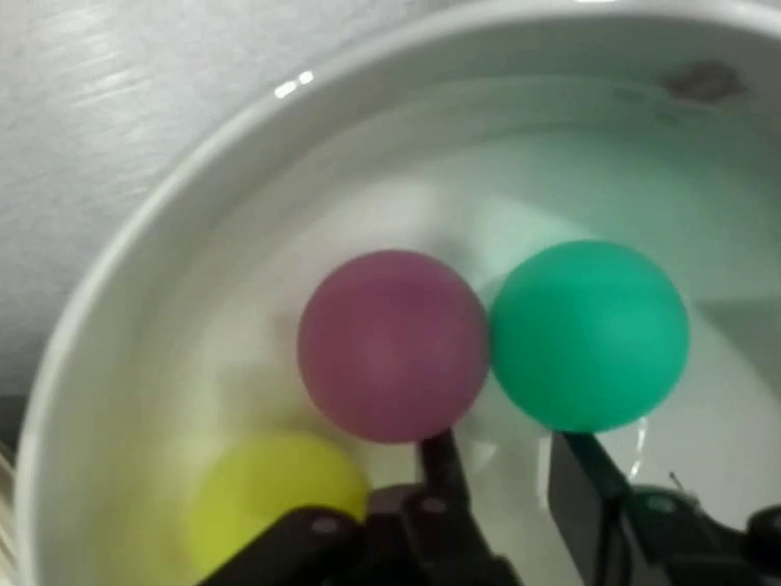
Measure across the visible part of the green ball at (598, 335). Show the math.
Real span ≈ 3.8 cm
Edges: (490, 342), (689, 330)
Span in the image = sqrt((689 - 490)^2 + (342 - 330)^2) = 199 px
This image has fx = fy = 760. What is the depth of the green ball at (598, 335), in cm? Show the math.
Depth = focal length * real span / span in the image = 760 * 3.8 / 199 = 14.5 cm
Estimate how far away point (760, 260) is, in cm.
15.5
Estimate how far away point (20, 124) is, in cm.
17.2
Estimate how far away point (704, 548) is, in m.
0.112
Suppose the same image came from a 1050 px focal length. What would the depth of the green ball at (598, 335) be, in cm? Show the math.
Depth = focal length * real span / span in the image = 1050 * 3.8 / 199 = 20.1 cm
